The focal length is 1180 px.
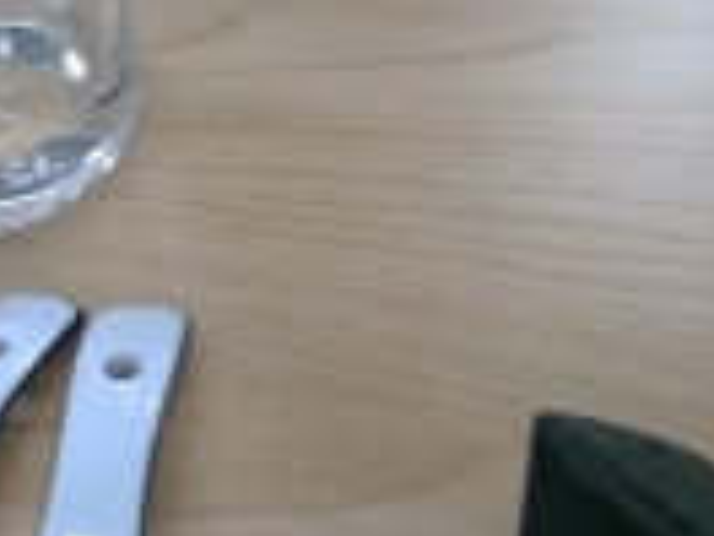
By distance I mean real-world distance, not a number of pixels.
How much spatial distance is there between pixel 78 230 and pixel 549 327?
85 mm

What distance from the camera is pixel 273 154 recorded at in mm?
231

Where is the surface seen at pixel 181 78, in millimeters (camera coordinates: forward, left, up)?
(247, 37, 39)

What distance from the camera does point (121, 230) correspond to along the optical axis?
21.8cm

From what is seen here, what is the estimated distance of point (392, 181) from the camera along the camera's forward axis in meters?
0.225

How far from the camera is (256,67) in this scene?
248mm

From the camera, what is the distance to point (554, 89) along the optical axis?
240mm

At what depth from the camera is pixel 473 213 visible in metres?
0.219

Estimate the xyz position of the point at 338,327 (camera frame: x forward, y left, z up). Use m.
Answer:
(0.202, 0.004, -0.010)

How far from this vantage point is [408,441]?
7.33 inches

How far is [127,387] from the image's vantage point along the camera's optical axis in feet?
0.585

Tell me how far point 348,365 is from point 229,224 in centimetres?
3.9

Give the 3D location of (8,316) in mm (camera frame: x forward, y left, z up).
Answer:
(192, 58, -7)

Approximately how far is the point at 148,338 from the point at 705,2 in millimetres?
131

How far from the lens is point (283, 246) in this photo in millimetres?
215
